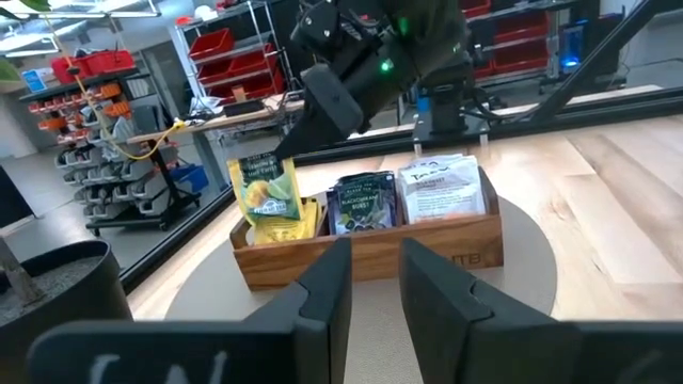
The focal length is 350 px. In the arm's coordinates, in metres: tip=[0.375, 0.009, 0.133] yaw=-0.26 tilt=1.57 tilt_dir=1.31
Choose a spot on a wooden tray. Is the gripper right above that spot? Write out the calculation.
Wooden tray: at (463, 238)
Going straight down, the gripper lands: below the image
Offset right in the image ≈ 0.071 m
Offset up in the image ≈ 0.160 m
Image right, in the arm's axes = (cos(yaw), sin(yaw)) = (cos(-0.26), sin(-0.26)) = (0.966, -0.257)
Image up, in the arm's axes = (-sin(yaw), cos(yaw)) = (0.257, 0.966)
Move = offset right * image right + offset up * image up = 0.071 * (0.966, -0.257) + 0.160 * (0.257, 0.966) = (0.110, 0.136) m
Goal = tip + move = (0.375, 0.009) + (0.110, 0.136) = (0.485, 0.145) m
Length of the move = sqrt(0.110^2 + 0.136^2) = 0.175 m
Lined up (within 0.02 m)? 0.175 >= 0.02, so no
